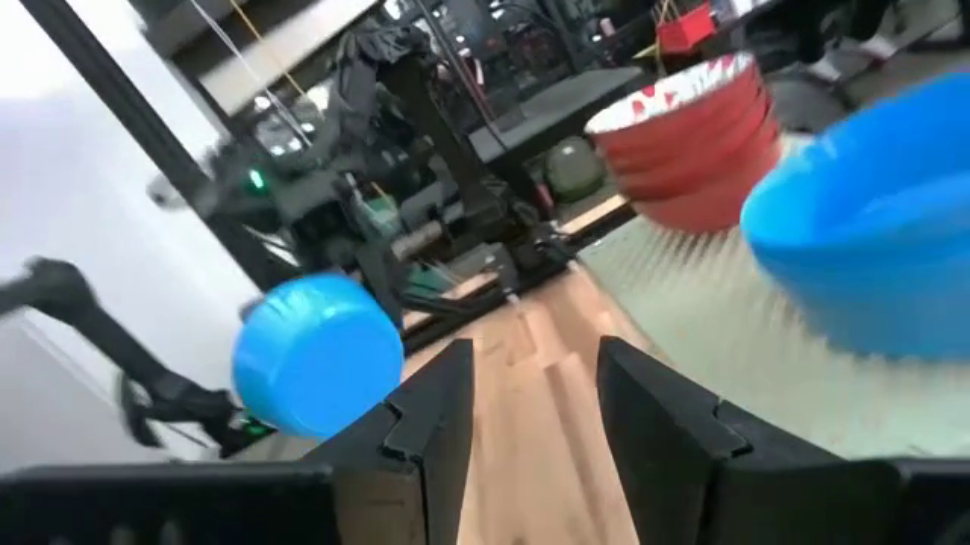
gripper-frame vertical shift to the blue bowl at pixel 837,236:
up by 0.7 cm
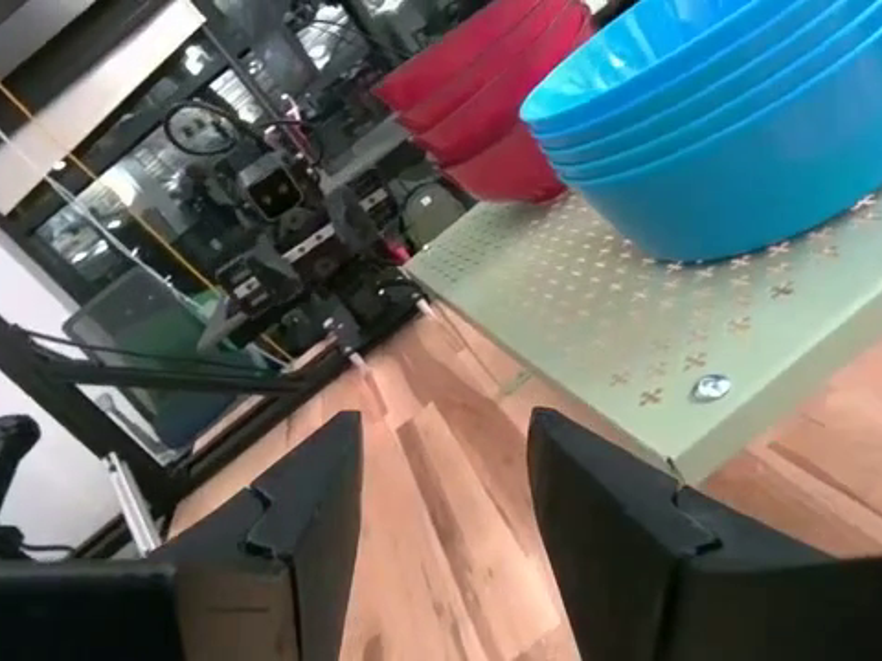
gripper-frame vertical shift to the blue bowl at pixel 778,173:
up by 4.0 cm
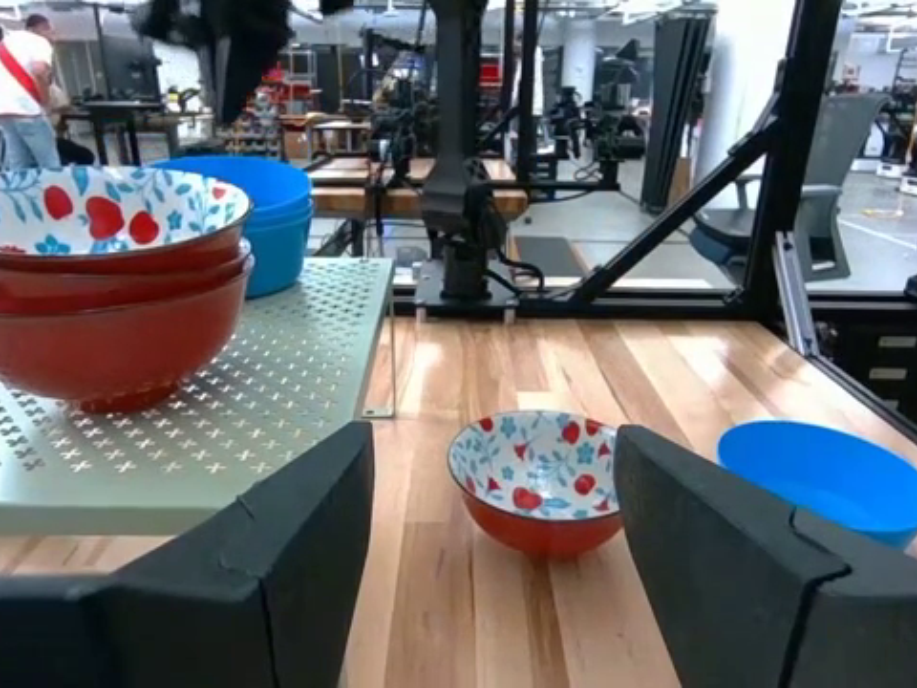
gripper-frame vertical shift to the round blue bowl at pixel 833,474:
down by 16.9 cm
